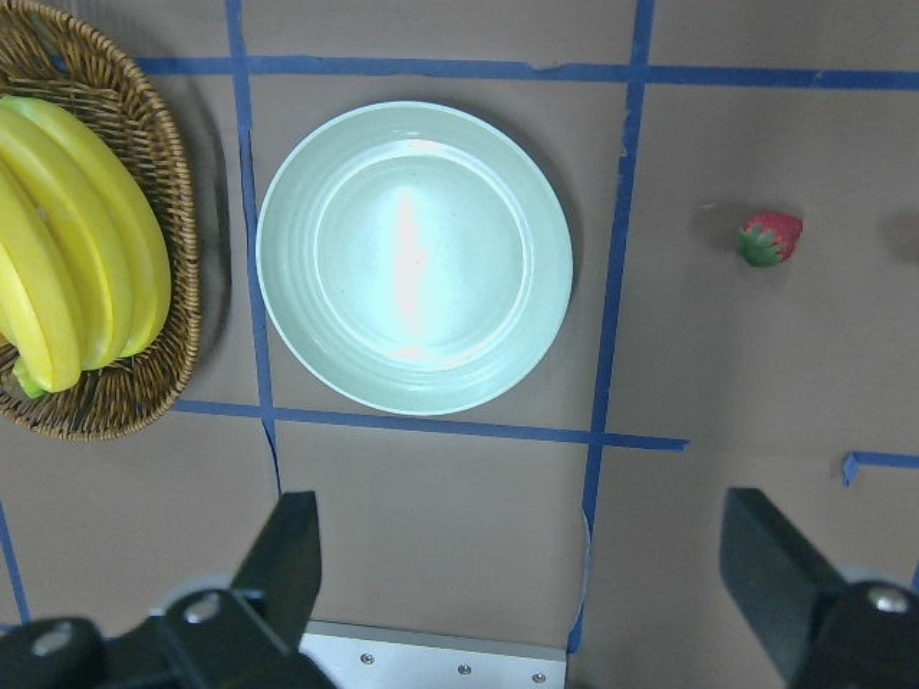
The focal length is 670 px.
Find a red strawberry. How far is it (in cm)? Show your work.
Location: (770, 236)
Edges: (740, 239), (797, 239)
Apparent size = 797 - 740 = 57 px
Real size ≈ 3.1 cm
Distance from the camera = focal length * real size / apparent size = 670 * 3.1 / 57 = 36.4 cm
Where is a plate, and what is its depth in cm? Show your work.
Location: (412, 244)
Edges: (256, 258), (570, 258)
Apparent size = 570 - 256 = 314 px
Real size ≈ 19.7 cm
Distance from the camera = focal length * real size / apparent size = 670 * 19.7 / 314 = 42.0 cm
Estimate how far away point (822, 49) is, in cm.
37.0
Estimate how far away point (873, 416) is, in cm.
44.0
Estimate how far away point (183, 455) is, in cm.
51.1
